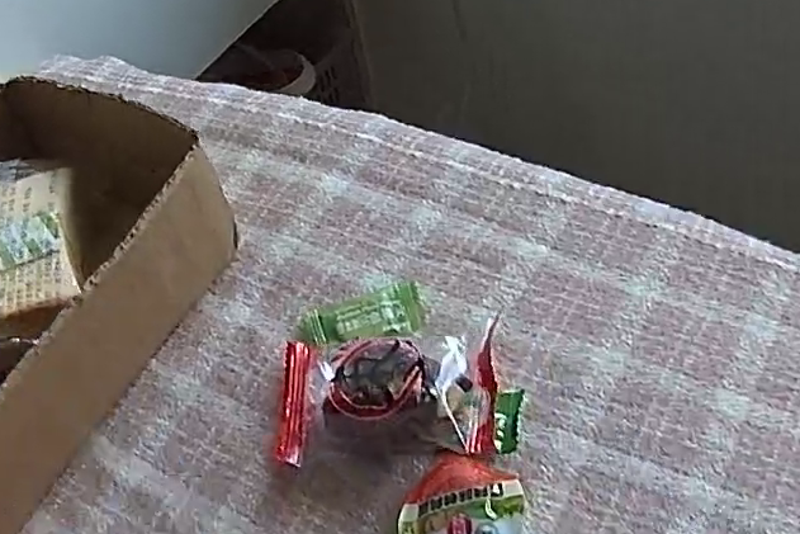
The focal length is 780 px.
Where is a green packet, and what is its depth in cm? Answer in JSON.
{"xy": [396, 307], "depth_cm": 30.5}
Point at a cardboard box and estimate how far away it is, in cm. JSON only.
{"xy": [156, 221], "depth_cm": 26.7}
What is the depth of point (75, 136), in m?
0.339
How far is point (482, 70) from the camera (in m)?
0.784
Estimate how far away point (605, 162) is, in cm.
81.1
